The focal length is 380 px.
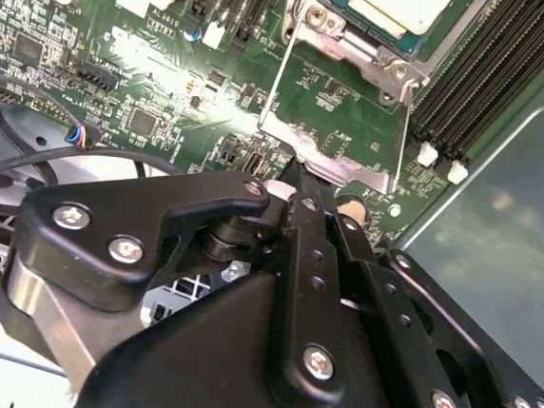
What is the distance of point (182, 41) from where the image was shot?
171 millimetres

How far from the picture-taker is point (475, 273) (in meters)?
0.233

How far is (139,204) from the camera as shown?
0.083m

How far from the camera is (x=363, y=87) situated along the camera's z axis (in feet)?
0.595

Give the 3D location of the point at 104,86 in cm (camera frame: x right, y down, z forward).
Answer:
(-8.0, -5.6, 18.0)

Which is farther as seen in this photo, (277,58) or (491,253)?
(491,253)

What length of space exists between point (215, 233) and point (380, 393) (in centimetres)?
6.2

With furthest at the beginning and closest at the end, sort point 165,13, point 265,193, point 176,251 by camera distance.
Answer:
1. point 165,13
2. point 265,193
3. point 176,251

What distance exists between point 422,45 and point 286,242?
0.125 meters

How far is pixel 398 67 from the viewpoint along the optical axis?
170 millimetres

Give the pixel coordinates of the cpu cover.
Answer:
(334, 163)

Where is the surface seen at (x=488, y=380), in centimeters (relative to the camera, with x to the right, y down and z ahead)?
(5.0, 4.1, 8.5)

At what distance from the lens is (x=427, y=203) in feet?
0.714

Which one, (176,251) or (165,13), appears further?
(165,13)

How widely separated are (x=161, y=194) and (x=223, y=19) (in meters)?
0.100

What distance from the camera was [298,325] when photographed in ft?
0.220

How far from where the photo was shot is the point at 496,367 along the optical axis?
0.087 meters
